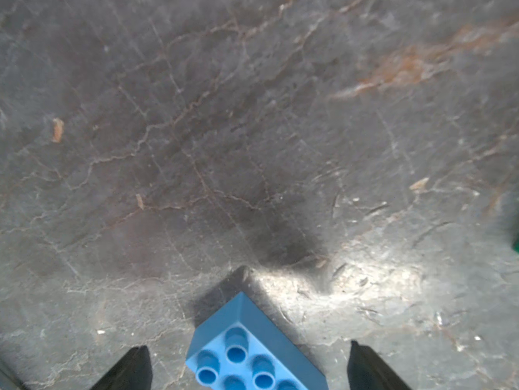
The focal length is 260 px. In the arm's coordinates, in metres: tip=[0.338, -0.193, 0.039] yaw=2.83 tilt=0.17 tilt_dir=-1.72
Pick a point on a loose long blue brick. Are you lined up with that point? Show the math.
Loose long blue brick: at (260, 386)
Spot straight below the gripper: (245, 356)
Gap right in the picture ~ 0.006 m
Gap up in the picture ~ -0.013 m
Picture right, in the arm's axes = (cos(yaw), sin(yaw)) = (cos(2.83), sin(2.83)) = (-0.952, 0.307)
Picture up, in the arm's axes = (-sin(yaw), cos(yaw)) = (-0.307, -0.952)
Move = gap right * picture right + gap up * picture up = 0.006 * (-0.952, 0.307) + (-0.013) * (-0.307, -0.952) = (-0.002, 0.014) m
New position = tip + move = (0.338, -0.193) + (-0.002, 0.014) = (0.336, -0.179) m
Distance to move = sqrt((-0.002)**2 + 0.014**2) = 0.014 m
Lined up (within 0.02 m)? 0.014 < 0.02, so yes
